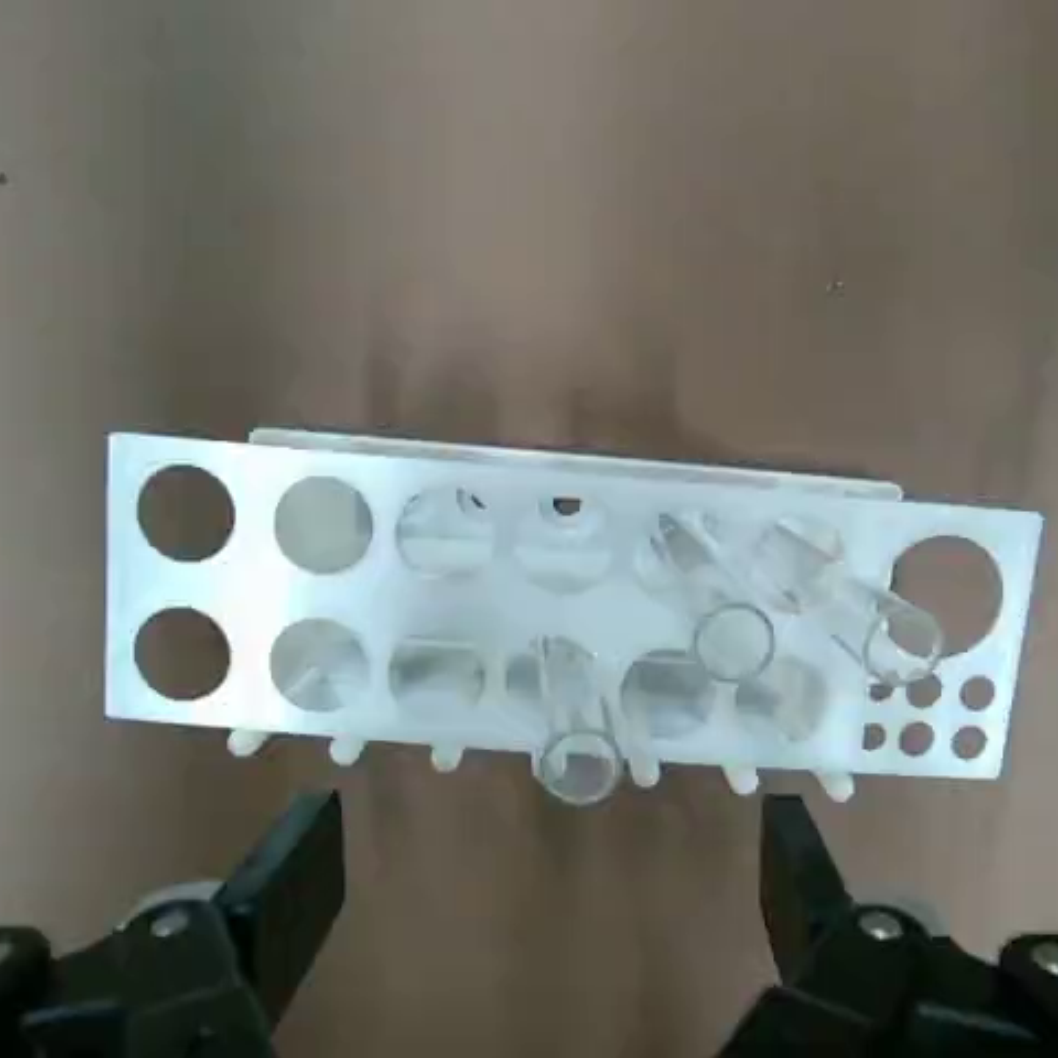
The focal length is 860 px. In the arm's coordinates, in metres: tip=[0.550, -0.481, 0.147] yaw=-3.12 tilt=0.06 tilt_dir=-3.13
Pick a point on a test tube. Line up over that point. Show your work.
Test tube: at (884, 629)
Going straight down, the gripper lands at: (558, 723)
Offset right in the picture ≈ 0.070 m
Offset up in the picture ≈ 0.029 m
Picture right, in the arm's axes = (cos(yaw), sin(yaw)) = (cos(-3.12), sin(-3.12)) = (-1.000, -0.022)
Picture up, in the arm's axes = (-sin(yaw), cos(yaw)) = (0.022, -1.000)
Move = offset right · picture right + offset up · picture up = 0.070 · (-1.000, -0.022) + 0.029 · (0.022, -1.000) = (-0.069, -0.031) m
New position = tip + move = (0.550, -0.481) + (-0.069, -0.031) = (0.481, -0.512) m
Distance to move = √((-0.069)² + (-0.031)²) = 0.076 m
Already lined up (within 0.02 m)? 0.076 ≥ 0.02, so no
